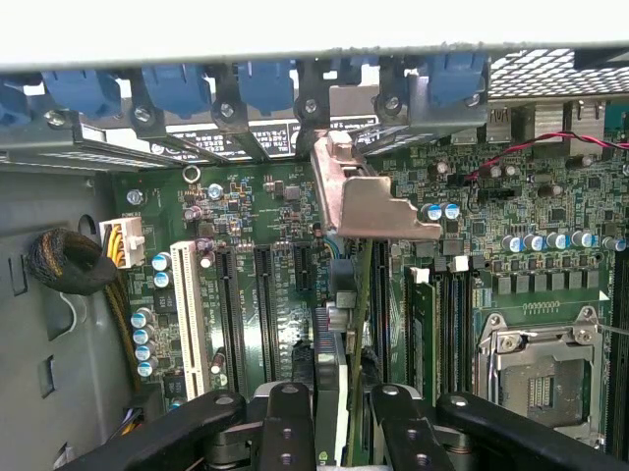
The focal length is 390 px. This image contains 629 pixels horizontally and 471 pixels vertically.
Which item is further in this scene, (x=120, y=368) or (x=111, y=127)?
(x=120, y=368)

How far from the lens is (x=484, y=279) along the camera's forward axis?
0.713 ft

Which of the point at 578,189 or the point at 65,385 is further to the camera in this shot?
the point at 578,189

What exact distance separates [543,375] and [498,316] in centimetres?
4.7

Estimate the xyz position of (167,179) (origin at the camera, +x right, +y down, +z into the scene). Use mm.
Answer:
(-76, -32, 199)

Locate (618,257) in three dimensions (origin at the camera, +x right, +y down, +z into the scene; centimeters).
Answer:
(17.5, 1.0, 22.0)

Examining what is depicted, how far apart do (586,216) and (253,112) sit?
204 mm

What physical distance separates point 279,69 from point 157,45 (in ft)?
0.10

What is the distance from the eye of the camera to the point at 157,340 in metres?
0.21

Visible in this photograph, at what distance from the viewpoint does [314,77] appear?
0.09 m

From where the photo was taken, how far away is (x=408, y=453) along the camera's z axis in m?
0.07

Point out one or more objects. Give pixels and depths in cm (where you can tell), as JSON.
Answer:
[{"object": "gpu", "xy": [338, 324]}, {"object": "RAM sockets", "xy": [442, 313], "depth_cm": 21.6}, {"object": "motherboard", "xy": [265, 206], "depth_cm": 20.5}, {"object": "blue clips", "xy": [265, 83], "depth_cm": 8.3}, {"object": "red wire", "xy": [519, 147]}]

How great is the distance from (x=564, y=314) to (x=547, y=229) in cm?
5.2

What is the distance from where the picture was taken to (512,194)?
0.659ft

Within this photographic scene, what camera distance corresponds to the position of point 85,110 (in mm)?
85

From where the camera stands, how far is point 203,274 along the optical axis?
20.4 centimetres

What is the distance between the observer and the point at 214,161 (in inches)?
7.37

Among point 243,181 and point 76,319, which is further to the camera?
point 243,181
